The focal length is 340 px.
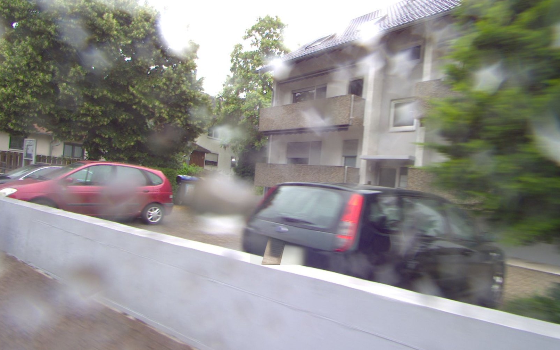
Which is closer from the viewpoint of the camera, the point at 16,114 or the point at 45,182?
the point at 45,182

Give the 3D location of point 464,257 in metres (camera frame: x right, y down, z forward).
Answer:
(1.25, 0.53, 2.25)

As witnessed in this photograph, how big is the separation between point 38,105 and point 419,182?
13518 mm

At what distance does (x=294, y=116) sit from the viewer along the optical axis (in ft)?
53.2

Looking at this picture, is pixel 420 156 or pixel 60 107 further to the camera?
pixel 60 107

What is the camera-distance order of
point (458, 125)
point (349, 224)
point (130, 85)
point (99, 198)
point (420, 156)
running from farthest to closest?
point (130, 85) → point (420, 156) → point (99, 198) → point (349, 224) → point (458, 125)

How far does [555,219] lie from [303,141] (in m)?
15.7

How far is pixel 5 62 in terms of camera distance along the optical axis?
43.6ft

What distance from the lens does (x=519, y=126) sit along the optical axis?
83.2 inches

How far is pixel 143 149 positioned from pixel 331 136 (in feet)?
30.9

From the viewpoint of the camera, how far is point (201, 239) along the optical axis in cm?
835

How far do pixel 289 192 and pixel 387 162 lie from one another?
636 cm

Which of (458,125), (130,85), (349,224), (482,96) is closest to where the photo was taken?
(482,96)

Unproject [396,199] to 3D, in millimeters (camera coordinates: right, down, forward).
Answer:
(4652, 919, 13446)

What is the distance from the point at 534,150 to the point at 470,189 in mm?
455

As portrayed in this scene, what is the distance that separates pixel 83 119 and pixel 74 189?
623 cm

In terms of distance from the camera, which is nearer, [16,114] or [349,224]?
[349,224]

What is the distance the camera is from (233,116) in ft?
95.1

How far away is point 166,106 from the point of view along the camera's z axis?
17.8 meters

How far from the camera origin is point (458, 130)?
2468 millimetres

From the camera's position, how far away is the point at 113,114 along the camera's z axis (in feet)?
48.2

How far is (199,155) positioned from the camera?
33.4m

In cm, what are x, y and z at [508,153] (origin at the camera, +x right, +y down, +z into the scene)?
(154, -14, 226)
